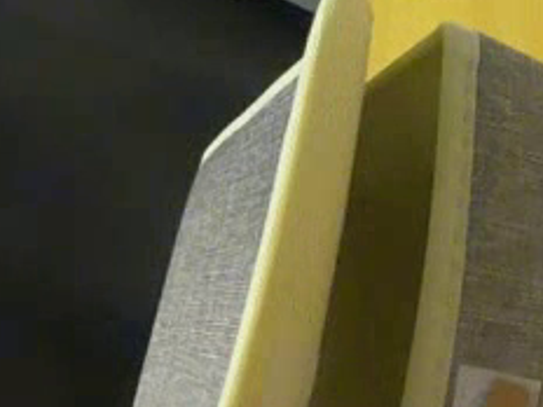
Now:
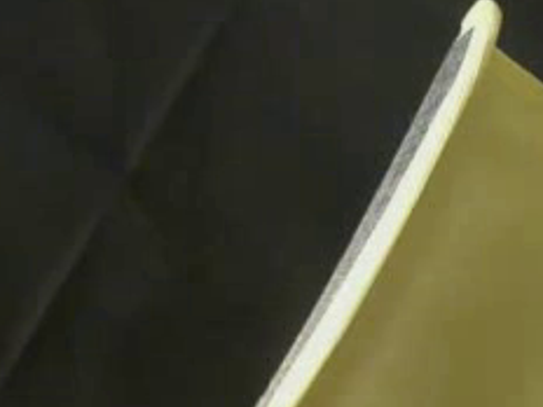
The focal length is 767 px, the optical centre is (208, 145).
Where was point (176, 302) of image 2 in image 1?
out of view
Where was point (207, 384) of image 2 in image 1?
out of view
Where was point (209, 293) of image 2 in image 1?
[21, 330]
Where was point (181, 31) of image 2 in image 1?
out of view
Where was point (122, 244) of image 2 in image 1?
out of view
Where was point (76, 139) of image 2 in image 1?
out of view
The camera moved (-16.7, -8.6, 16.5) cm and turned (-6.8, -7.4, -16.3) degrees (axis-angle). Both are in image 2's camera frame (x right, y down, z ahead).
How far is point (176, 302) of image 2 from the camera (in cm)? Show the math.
Match in image 1: out of view, so can't triangulate
Depth ≈ 81.4 cm
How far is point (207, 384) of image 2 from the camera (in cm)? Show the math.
Match in image 1: out of view, so can't triangulate
Depth ≈ 81.3 cm
